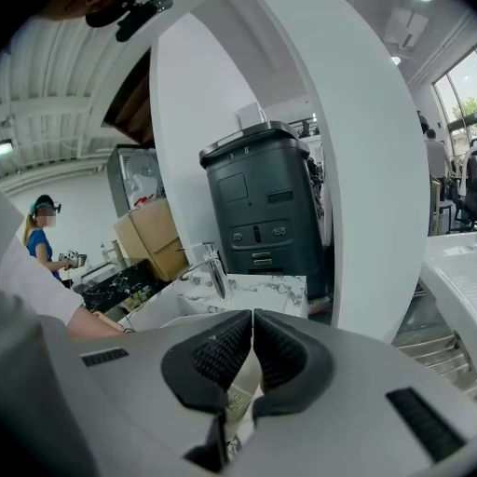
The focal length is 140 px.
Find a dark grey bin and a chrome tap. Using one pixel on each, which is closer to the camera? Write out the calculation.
Dark grey bin: pixel (264, 206), depth ≈ 65.5 cm
Chrome tap: pixel (214, 275), depth ≈ 36.7 cm
Depths: 36.7 < 65.5
Answer: chrome tap
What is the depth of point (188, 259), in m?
0.906
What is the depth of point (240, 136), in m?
0.526
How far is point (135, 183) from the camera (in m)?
1.230
